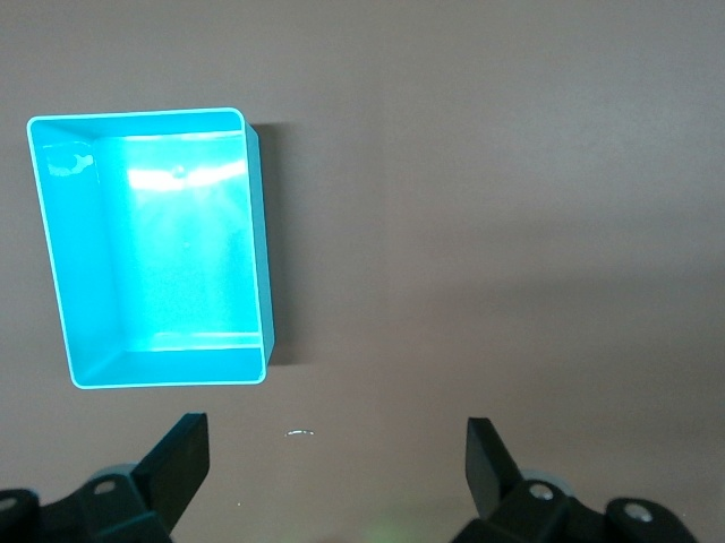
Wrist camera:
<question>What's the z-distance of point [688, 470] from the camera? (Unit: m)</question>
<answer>Around 0.665 m.</answer>
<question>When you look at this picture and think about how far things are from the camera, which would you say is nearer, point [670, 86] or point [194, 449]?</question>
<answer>Point [194, 449] is nearer the lens.</answer>
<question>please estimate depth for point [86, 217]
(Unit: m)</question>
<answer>Maybe 0.566 m.</answer>
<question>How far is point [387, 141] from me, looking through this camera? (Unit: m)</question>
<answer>About 0.581 m from the camera.</answer>
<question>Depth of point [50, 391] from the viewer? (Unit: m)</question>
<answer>Maybe 0.636 m.</answer>
